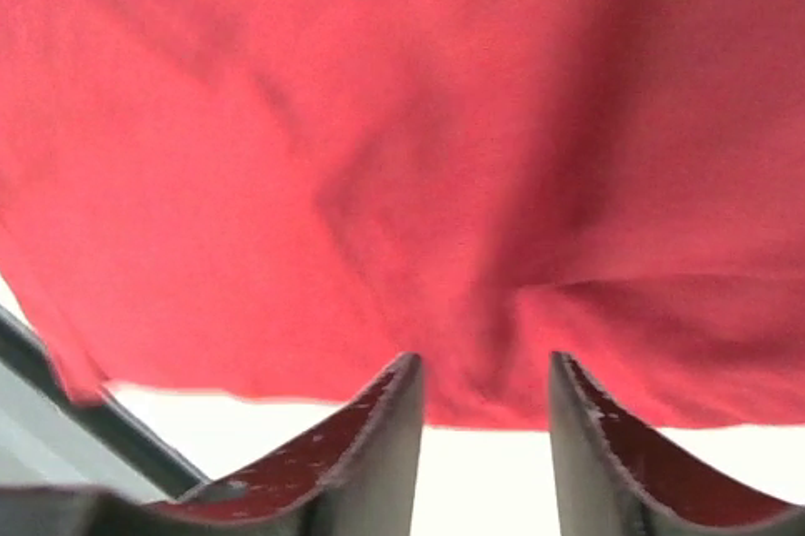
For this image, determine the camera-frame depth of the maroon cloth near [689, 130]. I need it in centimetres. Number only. 16.2
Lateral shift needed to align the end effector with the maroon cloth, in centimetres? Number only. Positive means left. -5.1
